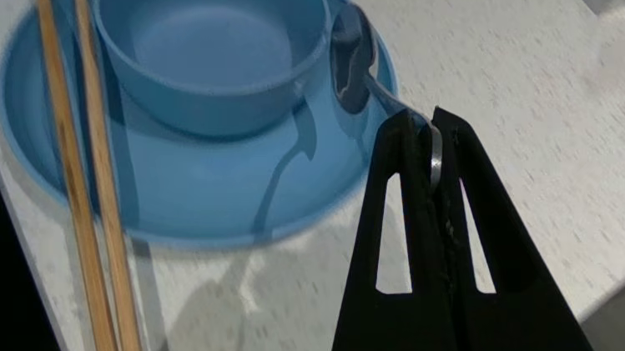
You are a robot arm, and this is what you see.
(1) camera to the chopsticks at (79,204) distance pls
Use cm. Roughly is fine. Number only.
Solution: 25
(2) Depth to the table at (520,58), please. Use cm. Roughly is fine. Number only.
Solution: 36
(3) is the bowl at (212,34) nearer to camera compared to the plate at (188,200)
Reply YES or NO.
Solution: NO.
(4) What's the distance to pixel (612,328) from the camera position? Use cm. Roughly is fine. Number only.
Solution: 63
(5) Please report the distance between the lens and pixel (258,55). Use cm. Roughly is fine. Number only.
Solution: 31
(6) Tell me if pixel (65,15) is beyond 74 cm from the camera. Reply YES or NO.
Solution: NO.
